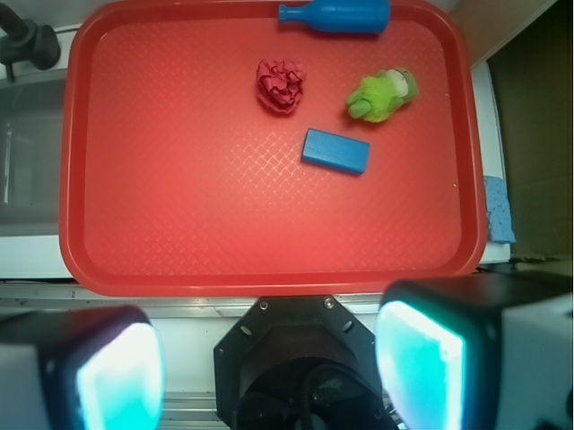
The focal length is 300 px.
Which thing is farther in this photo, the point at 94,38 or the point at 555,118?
the point at 94,38

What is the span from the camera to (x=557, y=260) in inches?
9.84

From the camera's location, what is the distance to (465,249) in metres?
0.287

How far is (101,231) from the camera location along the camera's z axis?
0.291 m

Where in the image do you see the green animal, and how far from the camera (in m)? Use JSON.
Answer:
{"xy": [383, 94], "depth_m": 0.270}

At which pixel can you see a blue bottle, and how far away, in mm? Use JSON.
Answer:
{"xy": [336, 14], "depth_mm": 285}

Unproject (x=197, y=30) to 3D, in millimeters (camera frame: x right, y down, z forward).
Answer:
(-81, -203, 308)

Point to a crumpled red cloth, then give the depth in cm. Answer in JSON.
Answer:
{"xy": [280, 85], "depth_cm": 27.1}

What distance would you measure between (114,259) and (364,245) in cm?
24.9

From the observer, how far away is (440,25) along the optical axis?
0.301 meters

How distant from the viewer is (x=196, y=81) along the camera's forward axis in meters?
0.303

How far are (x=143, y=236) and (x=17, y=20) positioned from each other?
10.42 inches

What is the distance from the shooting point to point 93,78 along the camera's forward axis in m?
0.306

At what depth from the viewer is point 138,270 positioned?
28.9cm

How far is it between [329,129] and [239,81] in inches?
4.16

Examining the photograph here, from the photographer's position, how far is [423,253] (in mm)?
293

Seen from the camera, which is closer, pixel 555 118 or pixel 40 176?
pixel 555 118

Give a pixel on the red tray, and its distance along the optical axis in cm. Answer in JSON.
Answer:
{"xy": [180, 252], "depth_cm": 29.1}

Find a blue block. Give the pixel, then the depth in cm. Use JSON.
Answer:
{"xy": [336, 150], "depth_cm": 28.5}

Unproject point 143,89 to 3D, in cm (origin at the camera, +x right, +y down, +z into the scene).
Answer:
(-13.6, -13.7, 30.3)

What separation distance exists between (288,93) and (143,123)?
151 millimetres
